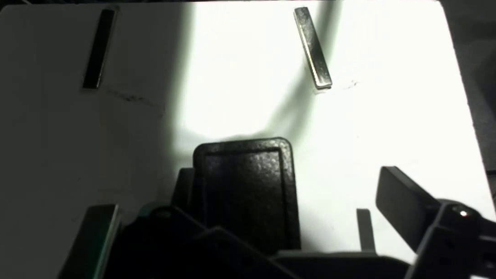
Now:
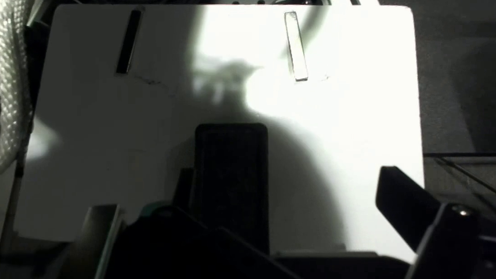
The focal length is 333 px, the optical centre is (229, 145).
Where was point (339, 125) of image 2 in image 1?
[378, 141]
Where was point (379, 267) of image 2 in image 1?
on the gripper
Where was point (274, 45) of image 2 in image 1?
[285, 47]
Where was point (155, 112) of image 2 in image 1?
[137, 137]
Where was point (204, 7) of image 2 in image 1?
[194, 4]
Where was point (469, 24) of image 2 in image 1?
[486, 26]
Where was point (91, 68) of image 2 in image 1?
[48, 83]
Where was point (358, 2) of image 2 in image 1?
out of view
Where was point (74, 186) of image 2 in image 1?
[24, 246]
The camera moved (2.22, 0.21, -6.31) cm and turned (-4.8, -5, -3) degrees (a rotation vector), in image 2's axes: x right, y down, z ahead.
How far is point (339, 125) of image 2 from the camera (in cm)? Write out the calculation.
Match in image 1: (378, 141)
Lens distortion: small
Without the rotation = (378, 141) rotated by (4.8, 5, 3) degrees = (416, 121)
Shift in x = 416 - 339 = 77 px
Pixels from centre = 416 - 229 = 187 px
Depth = (focal length · move right - pixels from centre · move ahead) / shift = (333 · 2.22 - 187 · (-6.31)) / 77 = (739.26 - (-1179.97)) / 77 = 1919.23 / 77 = 24.9 cm
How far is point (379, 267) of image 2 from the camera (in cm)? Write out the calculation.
Match in image 1: it moves with the camera, so can't triangulate
Depth by eye ≈ 9.1 cm
